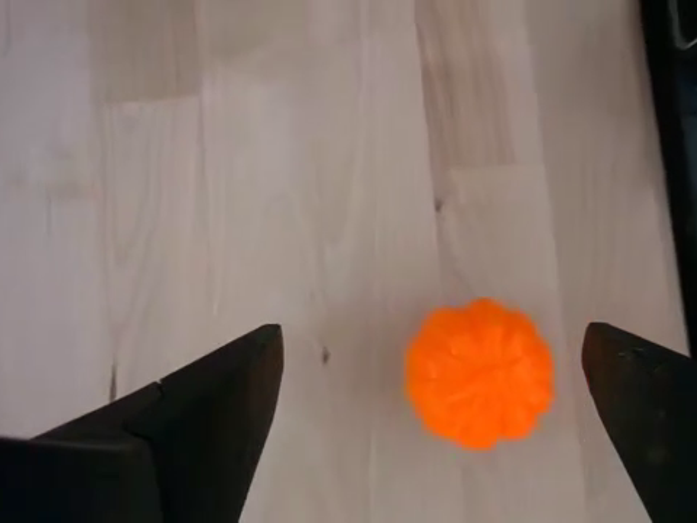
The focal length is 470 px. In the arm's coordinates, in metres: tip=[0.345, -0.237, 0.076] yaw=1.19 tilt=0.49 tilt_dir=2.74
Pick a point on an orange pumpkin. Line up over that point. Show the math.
Orange pumpkin: at (478, 372)
Where the gripper would land: (406, 342)
Offset right in the image ≈ 0.021 m
Offset up in the image ≈ -0.010 m
Image right, in the arm's axes = (cos(yaw), sin(yaw)) = (cos(1.19), sin(1.19)) = (0.372, 0.928)
Image up, in the arm's axes = (-sin(yaw), cos(yaw)) = (-0.928, 0.372)
Move = offset right × image right + offset up × image up = 0.021 × (0.372, 0.928) + (-0.010) × (-0.928, 0.372) = (0.017, 0.016) m
Target = tip + move = (0.345, -0.237) + (0.017, 0.016) = (0.362, -0.221) m
Length of the move = √(0.017² + 0.016²) = 0.023 m
Lined up before moving (within 0.02 m)? 0.023 ≥ 0.02, so no
